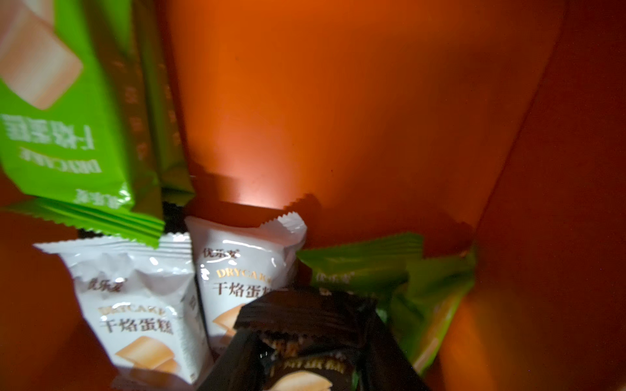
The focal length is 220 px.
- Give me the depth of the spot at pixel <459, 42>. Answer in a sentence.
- The spot at pixel <459, 42> is at a depth of 76mm.
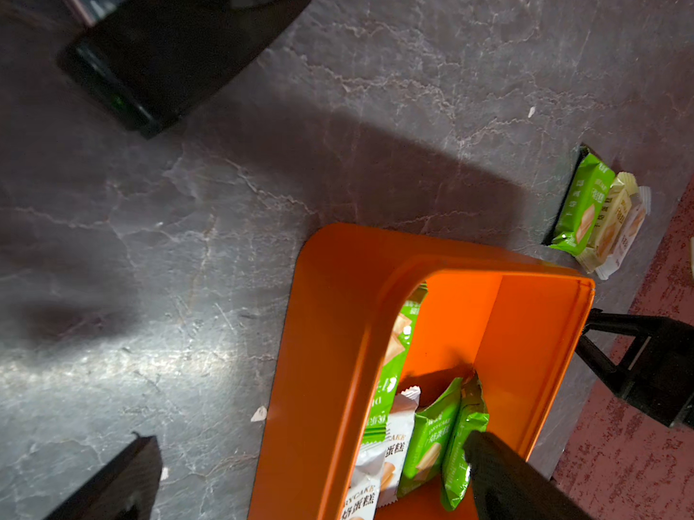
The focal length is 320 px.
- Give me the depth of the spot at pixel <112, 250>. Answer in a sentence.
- The spot at pixel <112, 250> is at a depth of 102mm.
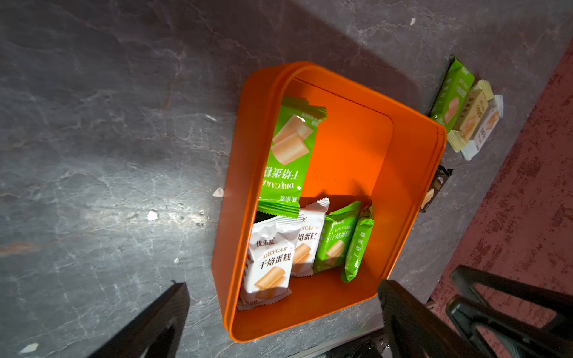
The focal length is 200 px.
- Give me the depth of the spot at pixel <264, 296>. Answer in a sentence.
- The spot at pixel <264, 296> is at a depth of 182mm.
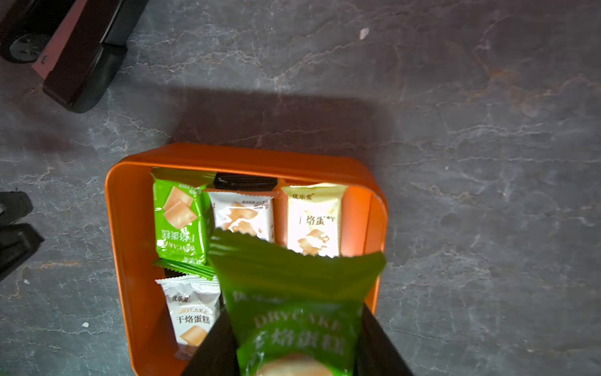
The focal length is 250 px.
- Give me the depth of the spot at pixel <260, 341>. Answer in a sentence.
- The spot at pixel <260, 341> is at a depth of 74mm.
